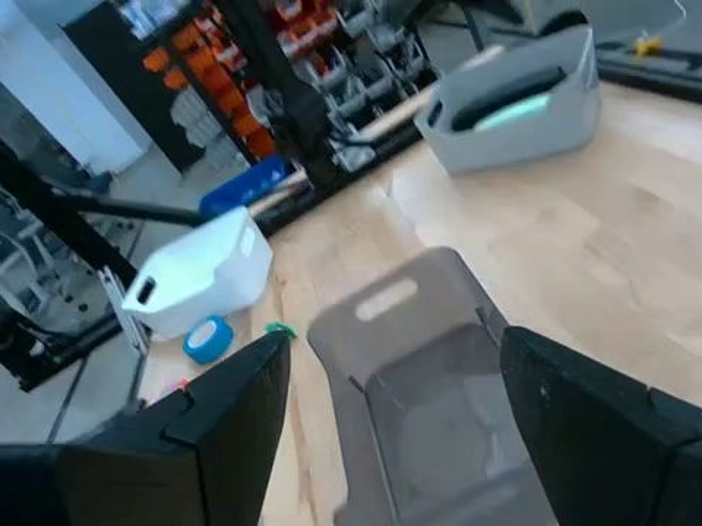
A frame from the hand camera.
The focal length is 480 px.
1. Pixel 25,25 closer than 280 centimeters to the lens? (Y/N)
N
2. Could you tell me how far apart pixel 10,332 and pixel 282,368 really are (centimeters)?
approx. 87.3 centimeters
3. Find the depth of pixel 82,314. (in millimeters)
approx. 3385 millimeters
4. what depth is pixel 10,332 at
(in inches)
approx. 30.3 inches
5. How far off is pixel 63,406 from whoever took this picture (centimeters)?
approx. 275.5 centimeters
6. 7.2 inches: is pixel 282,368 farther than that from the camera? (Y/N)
N
